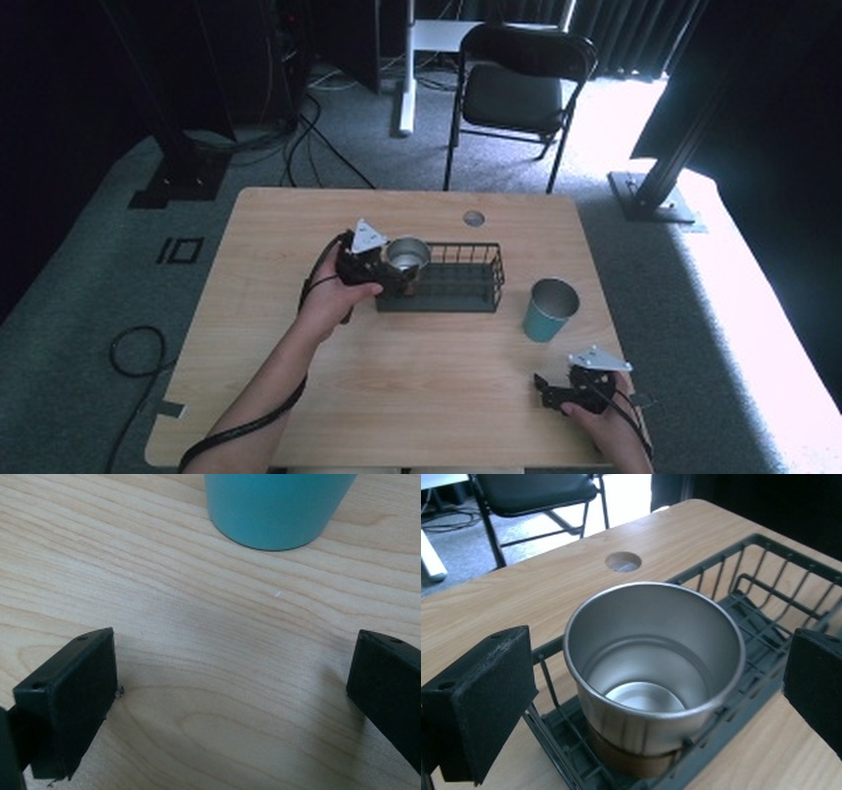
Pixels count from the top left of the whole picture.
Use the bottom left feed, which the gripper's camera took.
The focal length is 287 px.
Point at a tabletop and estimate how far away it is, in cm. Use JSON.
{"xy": [123, 573], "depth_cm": 12.4}
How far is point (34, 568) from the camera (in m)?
0.126
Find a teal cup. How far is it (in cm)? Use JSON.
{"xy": [278, 507], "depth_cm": 10.6}
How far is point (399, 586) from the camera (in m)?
0.120
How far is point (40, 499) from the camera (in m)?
0.147
